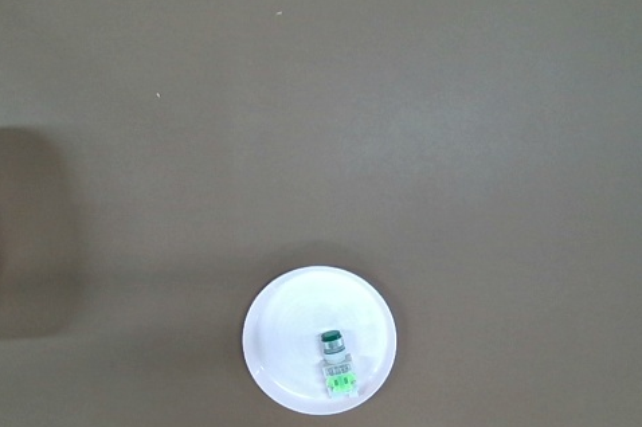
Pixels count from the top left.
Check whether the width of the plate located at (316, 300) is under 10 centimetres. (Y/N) N.
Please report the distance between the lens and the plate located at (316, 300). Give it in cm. 62.9 centimetres or so.
